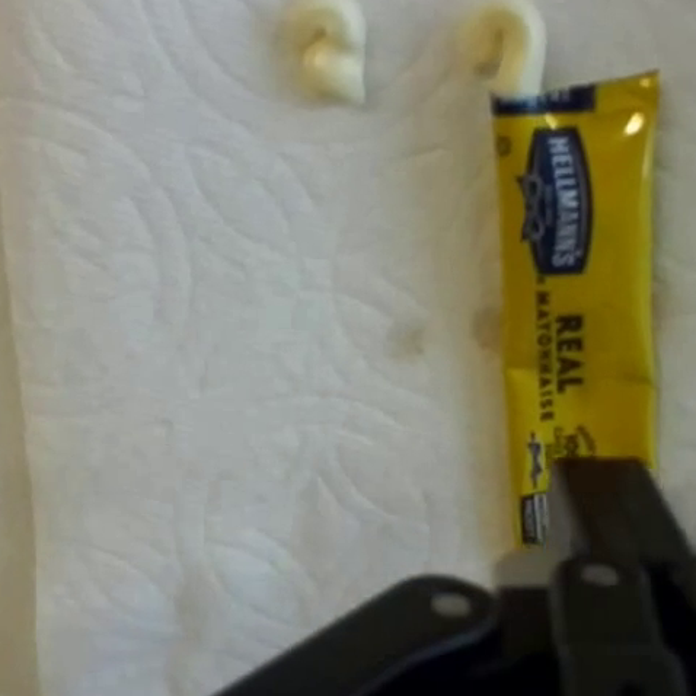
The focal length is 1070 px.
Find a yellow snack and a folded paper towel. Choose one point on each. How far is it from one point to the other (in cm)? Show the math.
Yellow snack: at (603, 299), depth ≈ 19.2 cm
Folded paper towel: at (246, 299), depth ≈ 19.9 cm
Difference across the image ≈ 6.5 cm
Depth difference = 19.9 - 19.2 = 0.7 cm
Total distance = √(difference across the image² + depth difference²) = √(6.5² + 0.7²) = 6.5 cm
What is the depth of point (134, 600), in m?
0.224
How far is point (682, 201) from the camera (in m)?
0.186
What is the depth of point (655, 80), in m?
0.178
